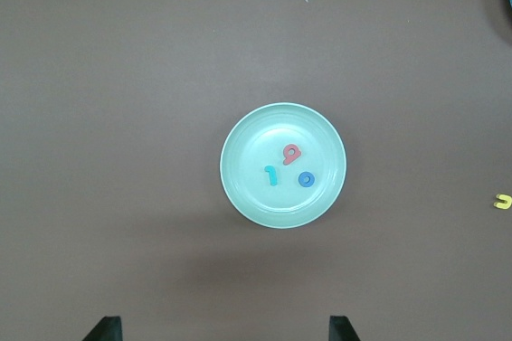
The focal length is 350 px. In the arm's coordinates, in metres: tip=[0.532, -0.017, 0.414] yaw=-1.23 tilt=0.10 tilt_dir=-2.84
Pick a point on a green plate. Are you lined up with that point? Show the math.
Green plate: at (283, 159)
Spot straight below the gripper: (243, 181)
Offset right in the picture ≈ 0.065 m
Offset up in the picture ≈ 0.033 m
Picture right, in the arm's axes = (cos(yaw), sin(yaw)) = (cos(-1.23), sin(-1.23)) = (0.334, -0.942)
Picture up, in the arm's axes = (-sin(yaw), cos(yaw)) = (0.942, 0.334)
Move = offset right × picture right + offset up × picture up = 0.065 × (0.334, -0.942) + 0.033 × (0.942, 0.334) = (0.053, -0.050) m
Target = tip + move = (0.532, -0.017) + (0.053, -0.050) = (0.585, -0.067) m
Length of the move = √(0.053² + (-0.050)²) = 0.073 m
Lined up (within 0.02 m)? 0.073 ≥ 0.02, so no
